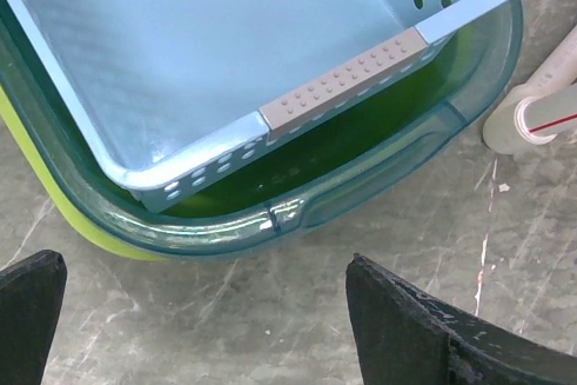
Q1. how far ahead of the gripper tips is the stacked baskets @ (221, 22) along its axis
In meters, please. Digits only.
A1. 0.199

